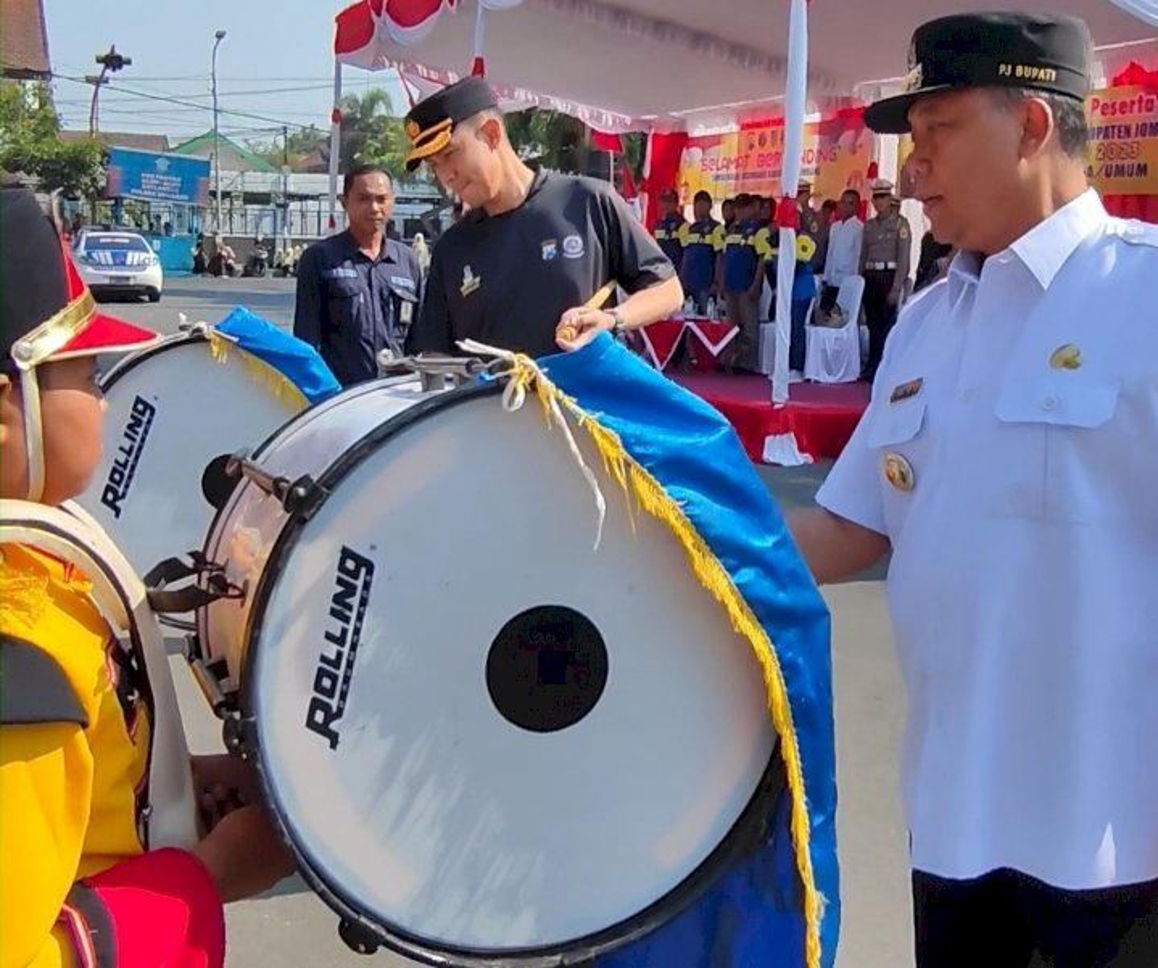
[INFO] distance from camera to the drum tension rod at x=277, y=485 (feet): 6.2
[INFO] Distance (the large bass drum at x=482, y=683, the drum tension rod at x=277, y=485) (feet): 0.9
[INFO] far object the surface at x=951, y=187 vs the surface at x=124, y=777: surface at x=951, y=187
